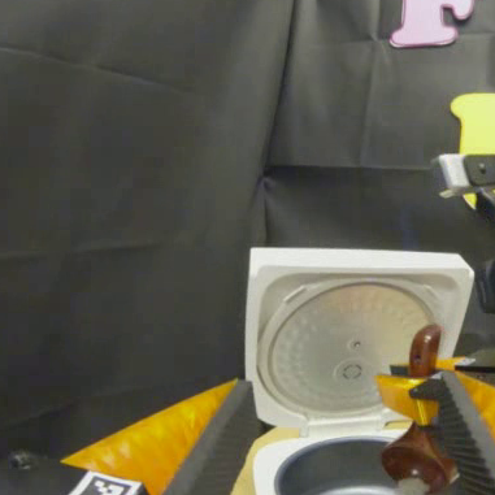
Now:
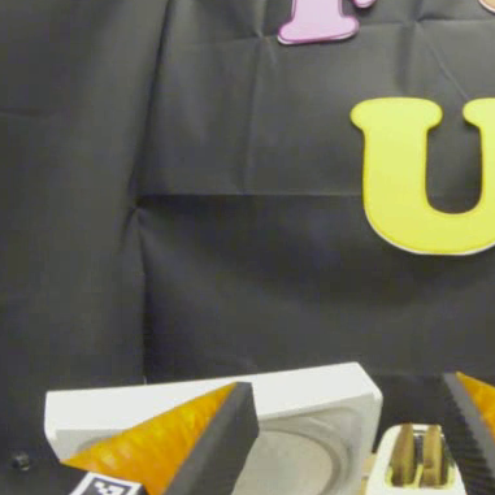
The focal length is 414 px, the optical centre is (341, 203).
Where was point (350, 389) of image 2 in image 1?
[454, 263]
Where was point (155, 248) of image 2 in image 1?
[274, 213]
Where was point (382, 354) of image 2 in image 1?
hidden
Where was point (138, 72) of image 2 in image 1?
[269, 64]
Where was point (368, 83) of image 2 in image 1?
[465, 81]
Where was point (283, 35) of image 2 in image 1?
[394, 40]
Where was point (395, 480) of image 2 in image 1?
hidden
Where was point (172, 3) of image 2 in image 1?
[296, 8]
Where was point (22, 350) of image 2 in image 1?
[160, 284]
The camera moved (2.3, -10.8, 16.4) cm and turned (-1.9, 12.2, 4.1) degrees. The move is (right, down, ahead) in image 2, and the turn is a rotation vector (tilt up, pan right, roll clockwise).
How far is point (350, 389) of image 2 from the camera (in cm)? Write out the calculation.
Match in image 1: (454, 263)
Lens distortion: too large to triangulate
Depth ≈ 29.8 cm
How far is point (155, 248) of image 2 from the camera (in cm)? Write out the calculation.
Match in image 1: (274, 213)
Lens distortion: too large to triangulate
Depth ≈ 91.8 cm
